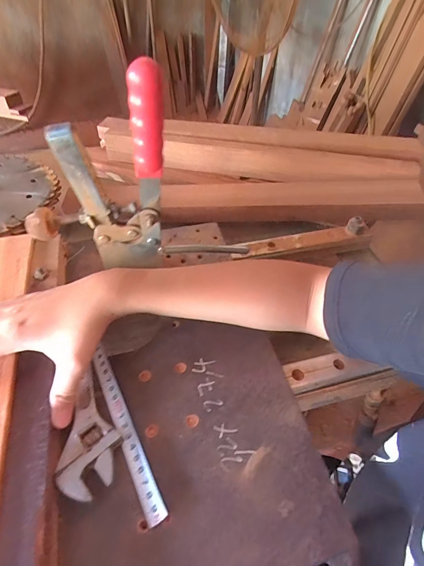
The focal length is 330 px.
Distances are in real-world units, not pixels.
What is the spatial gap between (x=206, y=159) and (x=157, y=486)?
544 mm

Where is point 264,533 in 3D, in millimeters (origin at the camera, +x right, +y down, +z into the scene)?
(39, 186, 246)

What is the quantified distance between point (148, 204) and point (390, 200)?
39.4 centimetres

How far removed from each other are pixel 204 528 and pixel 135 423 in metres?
0.098

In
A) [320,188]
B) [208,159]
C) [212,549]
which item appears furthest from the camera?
[208,159]

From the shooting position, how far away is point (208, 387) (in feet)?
1.058

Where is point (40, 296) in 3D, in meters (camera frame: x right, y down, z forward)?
(-0.163, 0.013, 0.315)

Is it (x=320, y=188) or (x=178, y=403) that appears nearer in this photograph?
(x=178, y=403)

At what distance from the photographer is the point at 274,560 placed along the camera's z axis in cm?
23.6

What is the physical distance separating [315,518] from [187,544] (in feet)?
0.320

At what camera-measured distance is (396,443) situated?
10.82 inches

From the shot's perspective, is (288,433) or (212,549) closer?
(212,549)

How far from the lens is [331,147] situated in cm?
61.3

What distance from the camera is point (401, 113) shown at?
122.6 centimetres

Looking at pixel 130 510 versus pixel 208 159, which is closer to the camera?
pixel 130 510

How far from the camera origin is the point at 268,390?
32.2cm

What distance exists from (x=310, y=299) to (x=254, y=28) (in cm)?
221.7

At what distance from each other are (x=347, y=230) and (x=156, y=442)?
16.11 inches

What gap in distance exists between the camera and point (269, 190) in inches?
21.52

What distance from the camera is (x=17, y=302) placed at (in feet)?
1.051

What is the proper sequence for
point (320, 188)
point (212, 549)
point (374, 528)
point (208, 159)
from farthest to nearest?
point (208, 159)
point (320, 188)
point (374, 528)
point (212, 549)

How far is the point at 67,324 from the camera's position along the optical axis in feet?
0.949

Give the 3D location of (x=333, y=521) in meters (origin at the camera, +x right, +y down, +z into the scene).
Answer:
(0.092, 0.180, 0.251)
